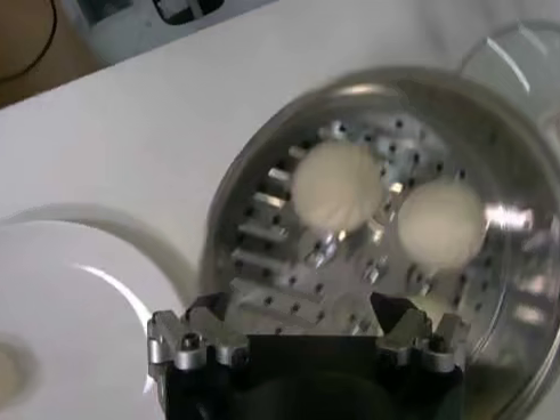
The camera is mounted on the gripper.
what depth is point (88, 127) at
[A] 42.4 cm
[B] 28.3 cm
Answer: [A] 42.4 cm
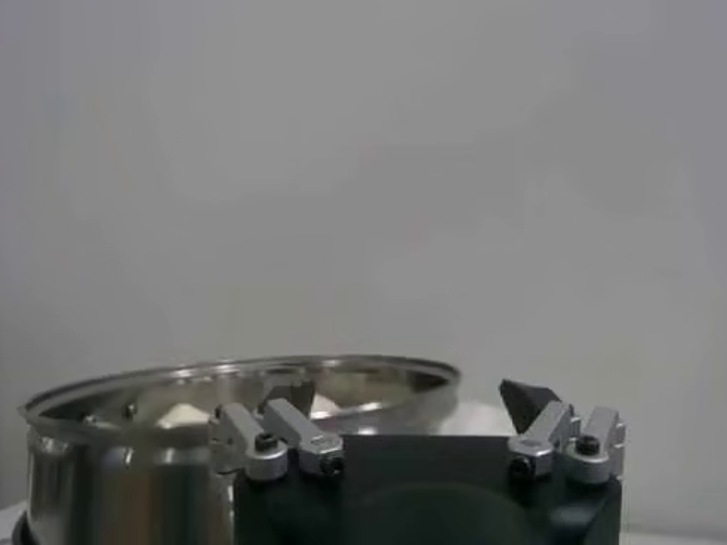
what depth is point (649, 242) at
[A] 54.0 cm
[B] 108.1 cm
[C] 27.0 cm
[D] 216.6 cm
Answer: [A] 54.0 cm
